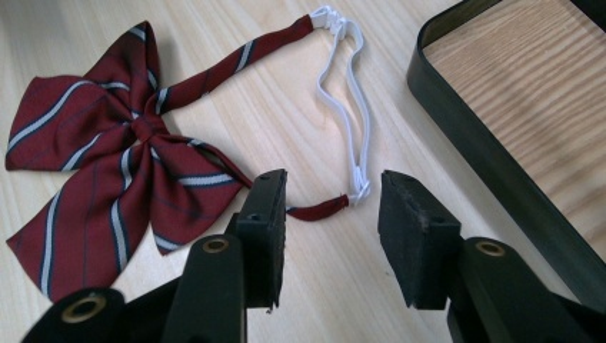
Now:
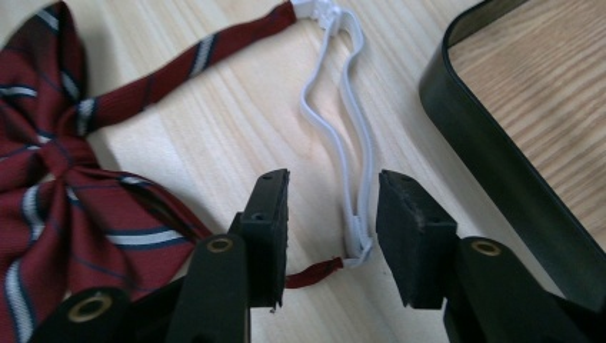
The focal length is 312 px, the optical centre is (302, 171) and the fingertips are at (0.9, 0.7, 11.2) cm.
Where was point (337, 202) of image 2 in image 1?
[344, 159]
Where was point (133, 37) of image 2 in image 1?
[192, 45]
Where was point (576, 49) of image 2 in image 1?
[525, 43]
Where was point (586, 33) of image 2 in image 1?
[533, 31]
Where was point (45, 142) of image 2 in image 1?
[135, 118]
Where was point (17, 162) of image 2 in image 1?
[115, 134]
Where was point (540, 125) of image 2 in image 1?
[498, 98]
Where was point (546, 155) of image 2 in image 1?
[501, 120]
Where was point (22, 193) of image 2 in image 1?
[119, 155]
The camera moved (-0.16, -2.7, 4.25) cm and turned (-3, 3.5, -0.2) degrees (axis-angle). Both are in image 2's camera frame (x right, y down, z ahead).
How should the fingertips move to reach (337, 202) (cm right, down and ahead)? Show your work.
In image 1: (344, 159)
Lens distortion: small
Corrected for the turn = (344, 159) rotated by (3, -3.5, 0.2) degrees = (325, 143)
Disparity in y = 143 - 202 = -59 px
Pixels from centre = 143 - 171 = -28 px
Depth = (focal length * move down - pixels from centre * move ahead) / disparity = (312 * (-2.7) - (-28) * 4.25) / (-59) = (-842.4 - (-119)) / (-59) = -723.4 / (-59) = 12.3 cm
Right of the camera = (x - centre x) * depth / focal length = (337 - 302) * 12.3 / 312 = 1.4 cm
Down from the camera = (y - centre y) * depth / focal length = (202 - 171) * 12.3 / 312 = 1.2 cm
From the fingertips = (right, down, depth) - fingertips = (1.4, 1.2, 12.3) - (0.9, 0.7, 11.2) = (0.5, 0.5, 1.1) cm
Between the fingers? maybe
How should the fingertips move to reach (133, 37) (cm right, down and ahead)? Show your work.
In image 1: (192, 45)
Lens distortion: small
Corrected for the turn = (192, 45) rotated by (3, -3.5, 0.2) degrees = (168, 22)
Disparity in x = 168 - 133 = 35 px
Pixels from centre = 168 - 302 = -134 px
Depth = (focal length * move right - pixels from centre * move ahead) / disparity = (312 * (-0.16) - (-134) * 4.25) / 35 = (-49.92 - (-569.5)) / 35 = 519.58 / 35 = 14.8 cm
Right of the camera ~ -8.1 cm
Down from the camera ~ -6.5 cm
From the fingertips = (right, down, depth) - fingertips = (-8.1, -6.5, 14.8) - (0.9, 0.7, 11.2) = (-9.0, -7.2, 3.6) cm
Between the fingers? no
